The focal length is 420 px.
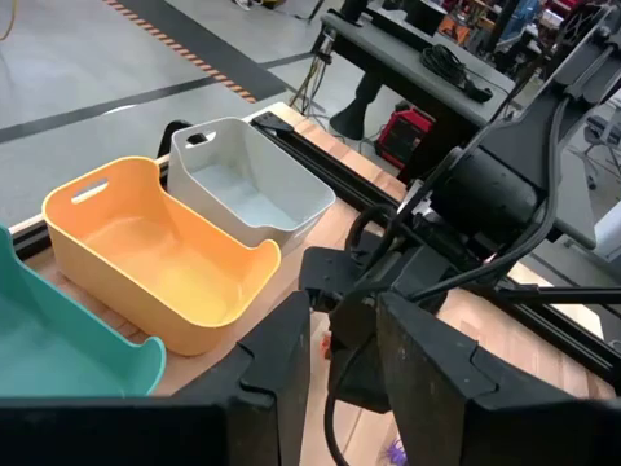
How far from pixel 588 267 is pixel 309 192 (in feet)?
10.177

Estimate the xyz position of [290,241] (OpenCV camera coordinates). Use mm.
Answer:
(-24, 10, 498)

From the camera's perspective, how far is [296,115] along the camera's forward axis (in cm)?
85.9

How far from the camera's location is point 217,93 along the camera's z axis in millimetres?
2595

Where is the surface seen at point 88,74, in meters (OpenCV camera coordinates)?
(-1.174, -0.838, 2.198)

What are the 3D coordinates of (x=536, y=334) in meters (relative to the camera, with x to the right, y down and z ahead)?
(0.363, 0.163, 0.671)

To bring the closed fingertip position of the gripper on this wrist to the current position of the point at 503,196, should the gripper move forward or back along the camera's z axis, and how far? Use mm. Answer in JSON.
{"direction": "forward", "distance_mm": 158}

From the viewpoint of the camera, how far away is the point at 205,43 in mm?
3041

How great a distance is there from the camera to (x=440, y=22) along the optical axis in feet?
4.089

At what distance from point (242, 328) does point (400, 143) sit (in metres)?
2.544

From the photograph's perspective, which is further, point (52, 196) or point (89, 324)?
point (52, 196)

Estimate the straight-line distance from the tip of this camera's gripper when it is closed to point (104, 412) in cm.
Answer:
8.0

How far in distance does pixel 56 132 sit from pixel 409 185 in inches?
64.76

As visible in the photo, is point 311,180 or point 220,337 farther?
point 311,180

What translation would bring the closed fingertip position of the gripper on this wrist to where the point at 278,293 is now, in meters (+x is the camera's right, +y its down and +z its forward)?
(-0.048, 0.053, 0.400)

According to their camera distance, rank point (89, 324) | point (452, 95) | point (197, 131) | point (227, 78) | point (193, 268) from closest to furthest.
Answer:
point (89, 324) → point (193, 268) → point (197, 131) → point (452, 95) → point (227, 78)

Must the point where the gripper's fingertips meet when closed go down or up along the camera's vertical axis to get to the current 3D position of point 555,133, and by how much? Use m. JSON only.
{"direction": "up", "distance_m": 0.088}

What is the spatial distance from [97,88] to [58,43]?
0.449 metres

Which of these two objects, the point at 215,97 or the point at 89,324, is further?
the point at 215,97

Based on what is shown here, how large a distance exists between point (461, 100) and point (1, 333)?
2.969ft

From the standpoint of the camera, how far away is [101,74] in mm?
2249

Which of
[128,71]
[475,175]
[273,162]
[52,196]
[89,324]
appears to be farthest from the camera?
[128,71]

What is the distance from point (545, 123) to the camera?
291 millimetres

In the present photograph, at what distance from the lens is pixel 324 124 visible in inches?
111.22

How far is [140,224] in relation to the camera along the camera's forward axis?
484mm

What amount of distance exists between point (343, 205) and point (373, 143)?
2338 millimetres

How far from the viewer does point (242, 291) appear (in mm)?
473
